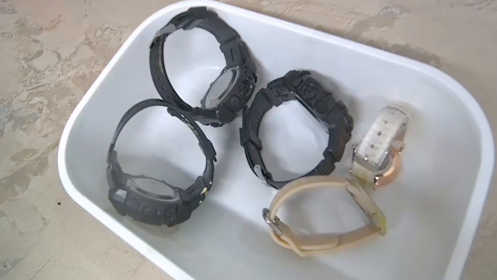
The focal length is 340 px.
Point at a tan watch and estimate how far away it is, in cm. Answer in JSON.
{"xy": [303, 243], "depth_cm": 22.0}
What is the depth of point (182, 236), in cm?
25.0
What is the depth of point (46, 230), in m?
0.28
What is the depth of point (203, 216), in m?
0.26
